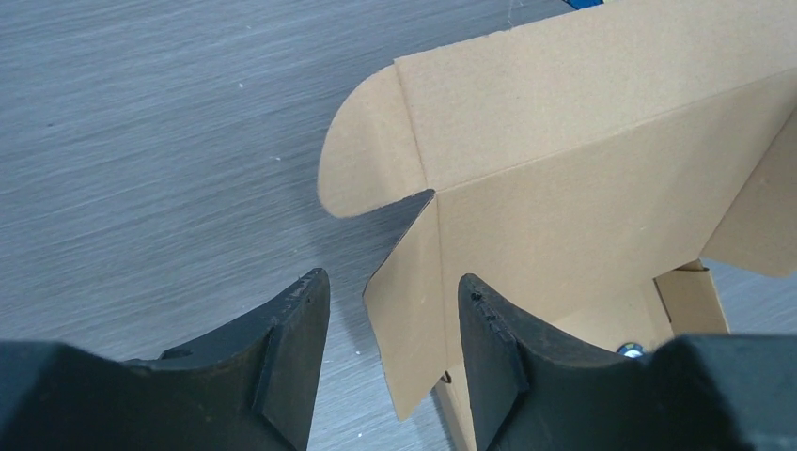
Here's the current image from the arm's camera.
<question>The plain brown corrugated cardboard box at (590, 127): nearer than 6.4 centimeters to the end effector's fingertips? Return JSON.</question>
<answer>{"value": false}</answer>
